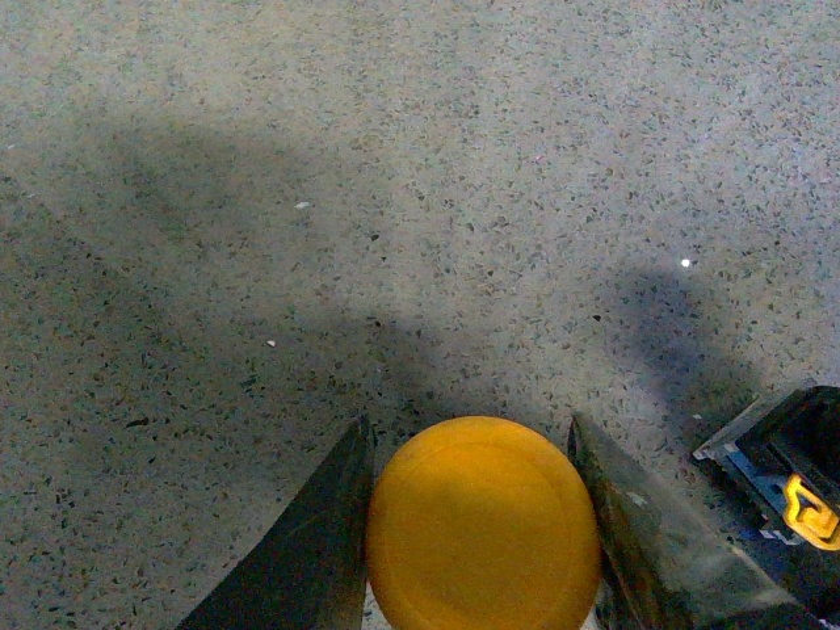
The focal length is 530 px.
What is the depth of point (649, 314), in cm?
17.3
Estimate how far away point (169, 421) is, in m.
0.160
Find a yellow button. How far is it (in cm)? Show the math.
Position in the image: (482, 534)
Endpoints: (368, 523), (595, 523)
Size in the image = 595 − 368 = 227 px
Physical size ≈ 3.5 cm
Depth = focal length × physical size ÷ size in the image = 530 × 3.5 ÷ 227 = 8.2 cm
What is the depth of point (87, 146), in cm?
20.2
